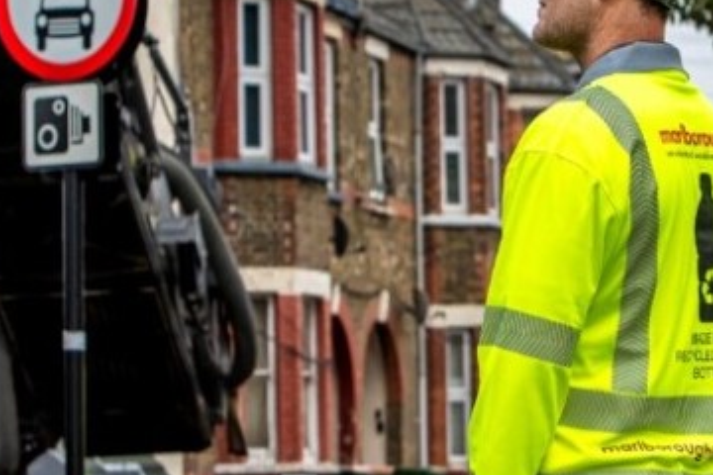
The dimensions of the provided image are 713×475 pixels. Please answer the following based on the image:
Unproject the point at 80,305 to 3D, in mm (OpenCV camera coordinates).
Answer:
(-917, 227, 12338)

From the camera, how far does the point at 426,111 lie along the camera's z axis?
52.5m

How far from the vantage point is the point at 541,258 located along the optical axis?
5.62 m

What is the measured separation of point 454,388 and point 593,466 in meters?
47.8

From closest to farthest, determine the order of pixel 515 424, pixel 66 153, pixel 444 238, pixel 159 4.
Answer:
pixel 515 424, pixel 66 153, pixel 159 4, pixel 444 238

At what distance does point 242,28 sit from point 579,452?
3765cm

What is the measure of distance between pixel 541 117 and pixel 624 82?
25 centimetres

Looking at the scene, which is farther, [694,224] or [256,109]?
[256,109]

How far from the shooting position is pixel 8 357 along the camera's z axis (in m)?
16.7

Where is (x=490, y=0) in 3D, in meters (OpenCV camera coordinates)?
(2.23, -3.95, 61.92)

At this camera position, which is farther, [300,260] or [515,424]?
[300,260]

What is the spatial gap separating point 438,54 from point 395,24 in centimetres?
83

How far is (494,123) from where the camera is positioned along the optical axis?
54379 mm

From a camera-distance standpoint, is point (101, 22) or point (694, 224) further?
point (101, 22)

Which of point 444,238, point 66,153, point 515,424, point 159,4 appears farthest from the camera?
point 444,238

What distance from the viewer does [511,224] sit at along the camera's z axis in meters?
5.69

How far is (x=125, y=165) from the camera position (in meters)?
15.7

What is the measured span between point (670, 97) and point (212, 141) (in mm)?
36804

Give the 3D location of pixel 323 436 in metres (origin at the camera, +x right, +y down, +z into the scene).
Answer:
(-0.40, 2.44, 45.57)

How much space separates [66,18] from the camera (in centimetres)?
1261

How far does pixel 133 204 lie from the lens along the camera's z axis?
15775 millimetres

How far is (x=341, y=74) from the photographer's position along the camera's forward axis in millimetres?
47196

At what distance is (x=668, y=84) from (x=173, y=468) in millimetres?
35256
